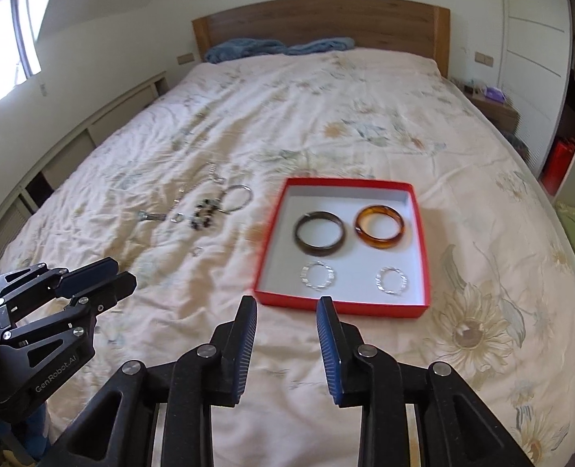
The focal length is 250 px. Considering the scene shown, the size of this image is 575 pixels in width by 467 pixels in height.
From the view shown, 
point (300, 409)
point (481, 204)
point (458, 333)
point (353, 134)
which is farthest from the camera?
point (353, 134)

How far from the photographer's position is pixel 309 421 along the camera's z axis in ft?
0.646

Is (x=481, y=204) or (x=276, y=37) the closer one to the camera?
(x=481, y=204)

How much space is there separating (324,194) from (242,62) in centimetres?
129.0

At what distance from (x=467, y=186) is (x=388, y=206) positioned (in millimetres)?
188

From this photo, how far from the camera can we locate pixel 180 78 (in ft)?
5.917

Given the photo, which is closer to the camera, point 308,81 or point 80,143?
point 308,81

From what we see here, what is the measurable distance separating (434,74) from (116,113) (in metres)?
2.115

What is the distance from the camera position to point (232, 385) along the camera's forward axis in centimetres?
6.3

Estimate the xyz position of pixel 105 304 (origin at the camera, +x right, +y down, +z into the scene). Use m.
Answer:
(-0.121, 0.047, 0.130)

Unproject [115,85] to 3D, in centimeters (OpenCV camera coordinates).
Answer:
(-127.8, -111.6, 130.4)

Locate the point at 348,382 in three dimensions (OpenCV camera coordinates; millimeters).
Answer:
(19, 46, 66)

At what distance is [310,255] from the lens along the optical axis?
344 mm

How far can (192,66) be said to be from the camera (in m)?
1.707

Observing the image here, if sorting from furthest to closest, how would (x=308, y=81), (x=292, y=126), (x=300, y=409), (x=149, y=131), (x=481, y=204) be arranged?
1. (x=308, y=81)
2. (x=149, y=131)
3. (x=292, y=126)
4. (x=481, y=204)
5. (x=300, y=409)

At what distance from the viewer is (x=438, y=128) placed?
0.561 m

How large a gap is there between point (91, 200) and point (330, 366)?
0.747 meters

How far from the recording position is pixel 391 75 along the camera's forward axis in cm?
95.3

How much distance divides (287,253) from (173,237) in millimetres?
210

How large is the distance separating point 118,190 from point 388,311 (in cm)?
61.8

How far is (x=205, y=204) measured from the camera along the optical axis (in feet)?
1.473

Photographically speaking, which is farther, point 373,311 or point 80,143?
point 80,143

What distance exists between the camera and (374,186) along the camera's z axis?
0.376m
